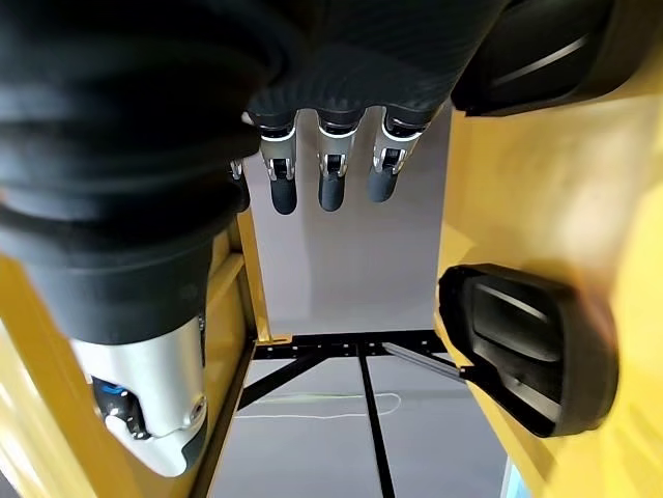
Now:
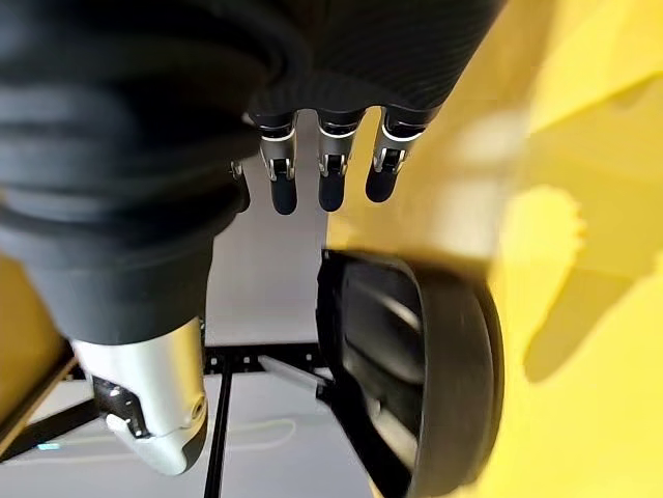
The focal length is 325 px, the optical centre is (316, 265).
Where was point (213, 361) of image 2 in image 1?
[345, 346]
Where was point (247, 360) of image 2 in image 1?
[372, 345]
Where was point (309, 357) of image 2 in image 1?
[424, 343]
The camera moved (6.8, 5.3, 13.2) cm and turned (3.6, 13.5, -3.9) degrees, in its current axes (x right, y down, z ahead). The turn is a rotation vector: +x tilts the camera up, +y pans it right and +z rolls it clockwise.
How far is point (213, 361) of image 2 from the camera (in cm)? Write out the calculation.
Match in image 1: (345, 346)
Lens distortion: small
With the camera's turn undone = (345, 346) rotated by (-3.6, -13.5, 3.9) degrees = (261, 368)
Parallax in x = 261 - 213 = 48 px
Pixels from centre = 261 - 316 = -55 px
Depth = (focal length · move right - pixels from centre · move ahead) / parallax = (325 · 6.8 - (-55) · 13.2) / 48 = (2210 - (-726)) / 48 = 2936 / 48 = 61.2 cm
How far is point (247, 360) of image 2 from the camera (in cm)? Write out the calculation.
Match in image 1: (372, 345)
Lens distortion: small
With the camera's turn undone = (372, 345) rotated by (-3.6, -13.5, 3.9) degrees = (289, 367)
Parallax in x = 289 - 247 = 42 px
Pixels from centre = 289 - 316 = -27 px
Depth = (focal length · move right - pixels from centre · move ahead) / parallax = (325 · 6.8 - (-27) · 13.2) / 42 = (2210 - (-356.4)) / 42 = 2566.4 / 42 = 61.1 cm
